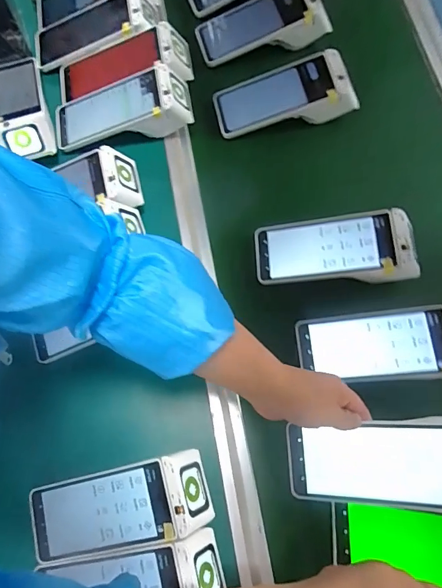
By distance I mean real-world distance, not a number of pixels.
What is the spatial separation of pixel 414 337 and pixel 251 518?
0.285m

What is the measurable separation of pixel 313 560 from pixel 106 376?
0.313 metres

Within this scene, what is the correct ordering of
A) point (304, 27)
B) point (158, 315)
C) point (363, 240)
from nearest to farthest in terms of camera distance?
point (158, 315) → point (363, 240) → point (304, 27)

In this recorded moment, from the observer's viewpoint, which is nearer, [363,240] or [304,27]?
[363,240]

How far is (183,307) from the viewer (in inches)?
11.79

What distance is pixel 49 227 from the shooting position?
234 millimetres

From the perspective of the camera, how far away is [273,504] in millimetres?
449

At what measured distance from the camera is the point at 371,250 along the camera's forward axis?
0.507m

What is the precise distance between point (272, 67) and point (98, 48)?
26.7cm

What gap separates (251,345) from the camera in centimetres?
36.1

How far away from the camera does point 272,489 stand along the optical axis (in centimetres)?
45.6

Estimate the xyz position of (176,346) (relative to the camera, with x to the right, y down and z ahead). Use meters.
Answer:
(-0.037, 0.042, 0.303)

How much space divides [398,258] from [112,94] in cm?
45.1

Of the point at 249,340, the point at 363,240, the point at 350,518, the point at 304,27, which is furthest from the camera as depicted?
the point at 304,27

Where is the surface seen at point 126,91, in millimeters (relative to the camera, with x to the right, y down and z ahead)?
(-140, -289, 564)

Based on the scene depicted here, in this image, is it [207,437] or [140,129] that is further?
[140,129]

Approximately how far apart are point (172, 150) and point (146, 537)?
20.51 inches

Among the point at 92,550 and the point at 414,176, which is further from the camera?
the point at 414,176

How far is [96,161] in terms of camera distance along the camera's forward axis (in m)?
0.527

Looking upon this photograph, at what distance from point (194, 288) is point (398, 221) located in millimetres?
323

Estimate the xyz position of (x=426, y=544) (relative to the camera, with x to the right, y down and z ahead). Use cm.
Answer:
(20.8, 26.0, 41.0)

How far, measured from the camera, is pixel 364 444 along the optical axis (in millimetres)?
503

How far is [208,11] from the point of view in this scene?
0.656m
